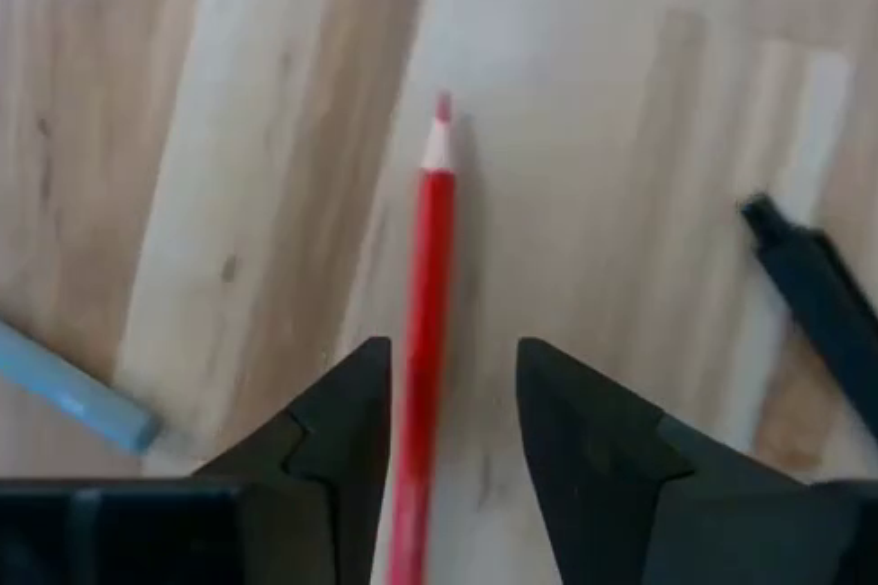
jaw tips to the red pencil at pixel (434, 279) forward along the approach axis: 8 millimetres
